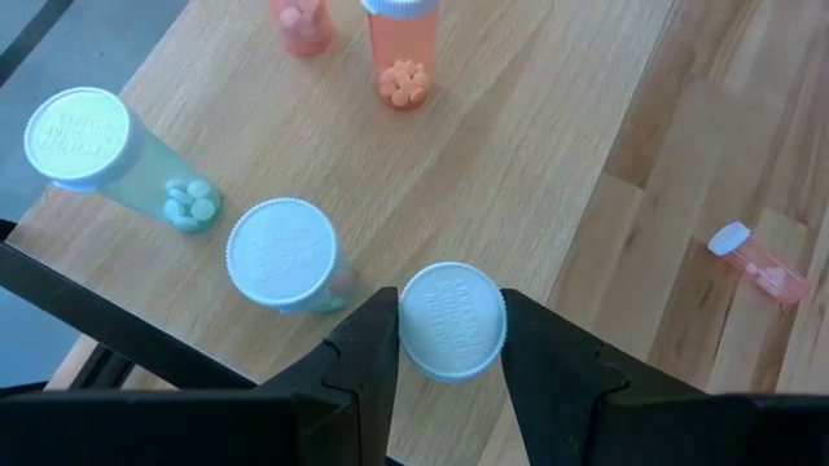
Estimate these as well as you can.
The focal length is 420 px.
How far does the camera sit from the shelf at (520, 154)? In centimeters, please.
I'd estimate 17.1cm.
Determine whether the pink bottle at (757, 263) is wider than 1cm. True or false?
true
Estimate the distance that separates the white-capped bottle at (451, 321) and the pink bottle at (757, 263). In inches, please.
I get 12.5in.
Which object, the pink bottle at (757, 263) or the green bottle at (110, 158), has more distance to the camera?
The pink bottle.
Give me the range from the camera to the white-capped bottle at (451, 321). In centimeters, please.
9.5cm.
